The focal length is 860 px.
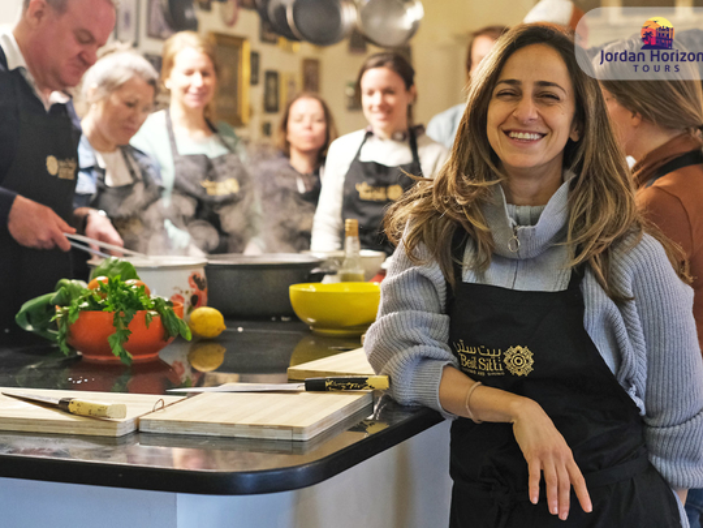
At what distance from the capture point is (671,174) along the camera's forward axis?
1625 mm

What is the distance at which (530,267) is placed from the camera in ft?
3.96

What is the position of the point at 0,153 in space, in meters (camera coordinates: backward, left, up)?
(-2.08, 0.86, 0.27)

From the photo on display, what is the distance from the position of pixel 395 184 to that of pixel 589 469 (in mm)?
2157

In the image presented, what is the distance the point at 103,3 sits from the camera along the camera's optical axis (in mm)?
2432

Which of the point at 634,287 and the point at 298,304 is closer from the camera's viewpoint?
the point at 634,287

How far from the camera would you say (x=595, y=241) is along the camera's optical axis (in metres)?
1.17

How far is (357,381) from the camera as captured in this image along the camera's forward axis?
127 cm

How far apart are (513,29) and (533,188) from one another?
9.2 inches

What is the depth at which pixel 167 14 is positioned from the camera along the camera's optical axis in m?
2.71

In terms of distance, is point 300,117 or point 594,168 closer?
point 594,168

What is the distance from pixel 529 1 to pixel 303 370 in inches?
96.4

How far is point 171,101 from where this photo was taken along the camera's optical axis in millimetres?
2747

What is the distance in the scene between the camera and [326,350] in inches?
68.8

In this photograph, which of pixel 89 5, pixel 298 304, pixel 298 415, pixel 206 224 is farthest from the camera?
pixel 206 224

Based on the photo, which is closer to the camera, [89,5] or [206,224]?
[89,5]

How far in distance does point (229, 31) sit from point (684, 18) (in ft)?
12.5

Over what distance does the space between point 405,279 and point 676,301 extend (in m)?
0.37

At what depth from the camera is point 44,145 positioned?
7.30 ft

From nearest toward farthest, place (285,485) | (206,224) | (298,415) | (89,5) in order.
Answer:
1. (285,485)
2. (298,415)
3. (89,5)
4. (206,224)

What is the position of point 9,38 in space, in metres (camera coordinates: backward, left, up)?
(-2.14, 0.86, 0.57)

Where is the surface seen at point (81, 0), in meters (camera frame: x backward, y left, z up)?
(-2.33, 0.74, 0.72)

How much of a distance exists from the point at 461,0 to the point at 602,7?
2.41 meters
